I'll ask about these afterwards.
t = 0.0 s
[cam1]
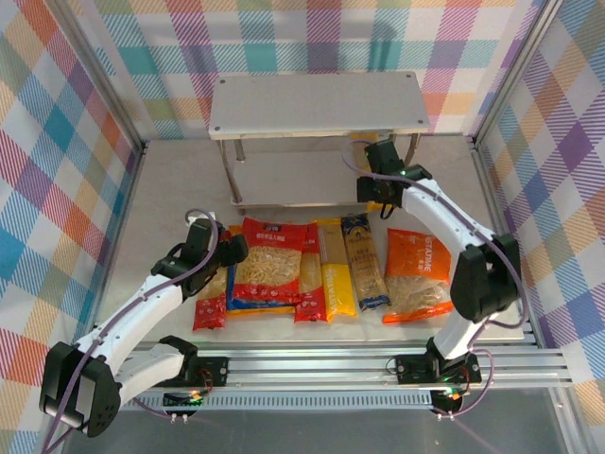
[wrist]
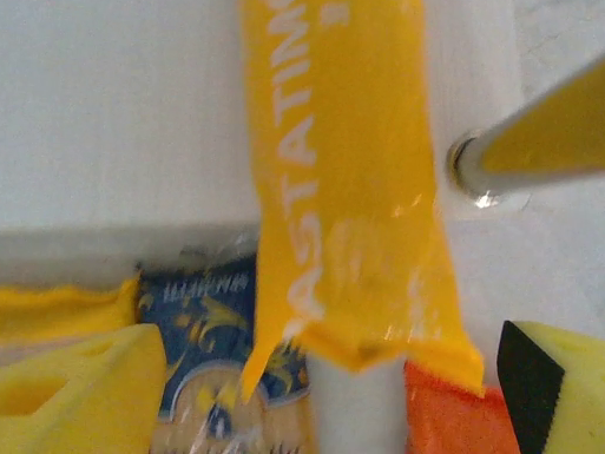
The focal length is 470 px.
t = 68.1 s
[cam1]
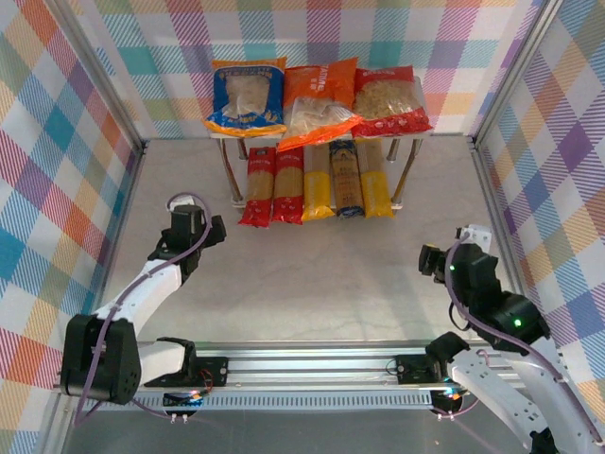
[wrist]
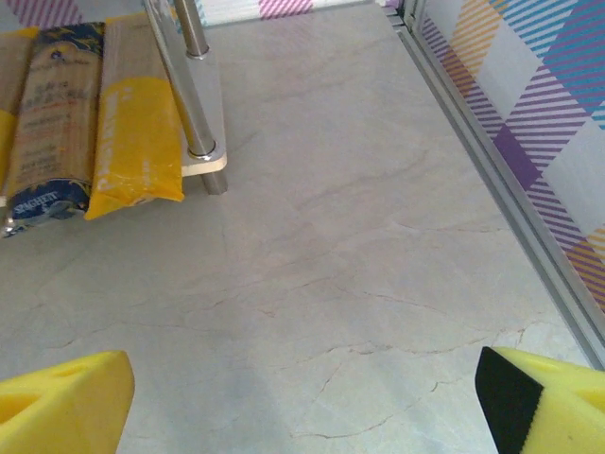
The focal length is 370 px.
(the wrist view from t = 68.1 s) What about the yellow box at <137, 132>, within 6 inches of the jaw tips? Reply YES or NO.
NO
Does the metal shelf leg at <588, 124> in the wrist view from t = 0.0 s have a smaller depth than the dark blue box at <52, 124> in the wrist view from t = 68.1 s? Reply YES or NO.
YES
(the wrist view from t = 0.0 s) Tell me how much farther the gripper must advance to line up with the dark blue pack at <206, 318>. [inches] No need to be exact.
4
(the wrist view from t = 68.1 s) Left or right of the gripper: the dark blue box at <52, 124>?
left
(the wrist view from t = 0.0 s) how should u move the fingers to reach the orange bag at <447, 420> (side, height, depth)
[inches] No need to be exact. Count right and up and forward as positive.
2, -5, 3
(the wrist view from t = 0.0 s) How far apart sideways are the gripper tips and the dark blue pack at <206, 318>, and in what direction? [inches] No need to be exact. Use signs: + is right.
-2
